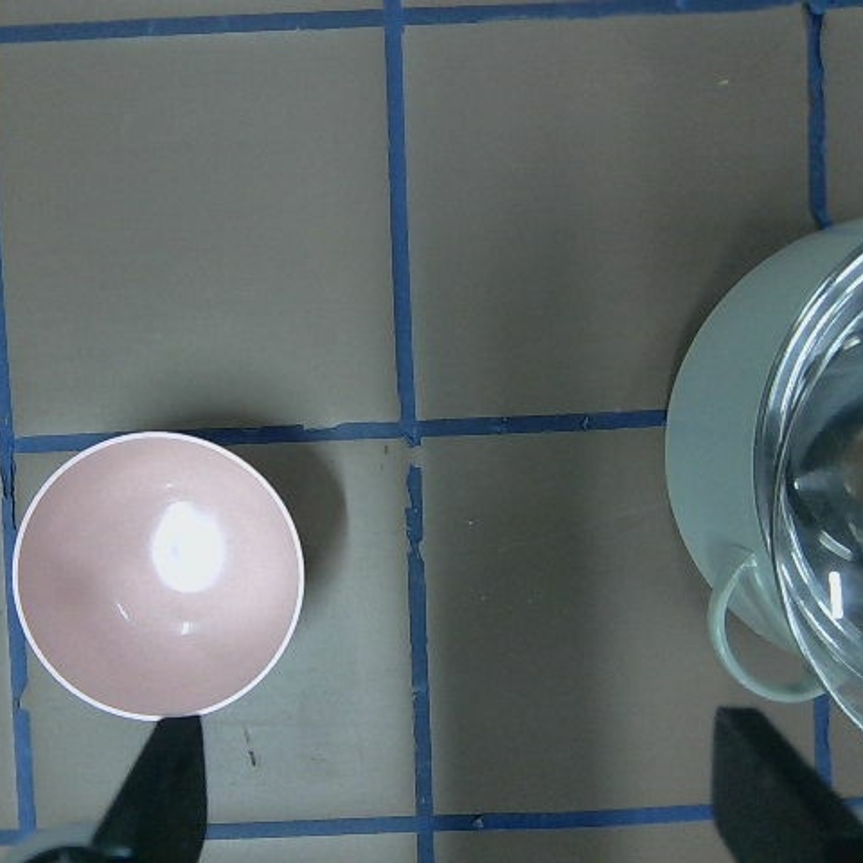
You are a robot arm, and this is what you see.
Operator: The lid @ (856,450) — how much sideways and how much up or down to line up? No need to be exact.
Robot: right: 232 millimeters; up: 20 millimeters
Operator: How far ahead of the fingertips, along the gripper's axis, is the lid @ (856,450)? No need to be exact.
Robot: 276 millimeters
